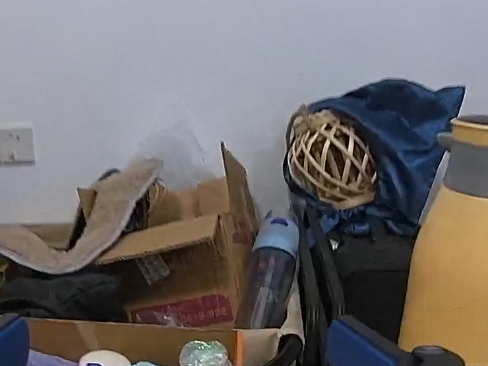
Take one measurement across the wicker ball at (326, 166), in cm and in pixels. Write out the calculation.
Physical size ≈ 15.1 cm
Edge pixels: (309, 192), (353, 127)
Size in pixels = √((353 - 309)² + (192 - 127)²) = 78 px
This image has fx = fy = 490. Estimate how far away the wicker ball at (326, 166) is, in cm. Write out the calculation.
Depth = focal length · physical size / size in pixels = 490 · 15.1 / 78 = 94.9 cm
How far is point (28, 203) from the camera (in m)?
1.127
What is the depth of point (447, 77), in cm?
98.8
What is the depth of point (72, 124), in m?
1.073
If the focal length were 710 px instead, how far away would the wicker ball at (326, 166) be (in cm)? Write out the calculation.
Depth = focal length · physical size / size in pixels = 710 · 15.1 / 78 = 137.4 cm
